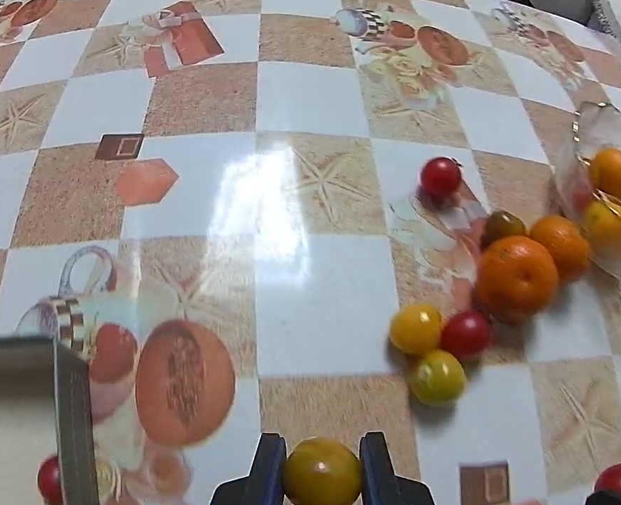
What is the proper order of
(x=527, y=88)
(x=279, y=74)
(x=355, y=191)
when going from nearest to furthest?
1. (x=355, y=191)
2. (x=279, y=74)
3. (x=527, y=88)

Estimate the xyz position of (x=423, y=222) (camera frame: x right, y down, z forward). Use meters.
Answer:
(0.057, -0.016, 0.217)

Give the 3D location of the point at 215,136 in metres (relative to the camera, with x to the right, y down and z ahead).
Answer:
(-0.051, -0.064, 0.228)

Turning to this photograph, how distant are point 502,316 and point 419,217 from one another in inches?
2.57

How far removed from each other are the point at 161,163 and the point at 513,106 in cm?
24.0

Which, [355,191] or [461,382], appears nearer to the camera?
[461,382]

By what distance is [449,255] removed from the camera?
209 millimetres

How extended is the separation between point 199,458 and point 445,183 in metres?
0.17

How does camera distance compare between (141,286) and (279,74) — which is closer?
(141,286)

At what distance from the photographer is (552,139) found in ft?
0.90

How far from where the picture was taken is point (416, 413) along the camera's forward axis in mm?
168

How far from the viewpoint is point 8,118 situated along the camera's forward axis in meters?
0.23

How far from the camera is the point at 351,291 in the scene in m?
0.19

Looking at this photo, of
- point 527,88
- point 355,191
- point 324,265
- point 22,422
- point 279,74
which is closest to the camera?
point 22,422

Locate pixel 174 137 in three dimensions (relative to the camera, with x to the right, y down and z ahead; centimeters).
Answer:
(-7.3, -6.5, 22.5)

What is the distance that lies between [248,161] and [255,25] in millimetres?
136

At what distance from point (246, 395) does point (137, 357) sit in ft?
0.16

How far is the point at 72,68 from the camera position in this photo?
0.25 metres

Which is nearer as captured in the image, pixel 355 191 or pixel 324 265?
pixel 324 265

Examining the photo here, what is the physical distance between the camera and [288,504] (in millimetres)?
144

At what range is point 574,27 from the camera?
39.2 centimetres

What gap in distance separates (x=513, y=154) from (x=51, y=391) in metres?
0.28

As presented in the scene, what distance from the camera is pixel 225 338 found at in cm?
17.4
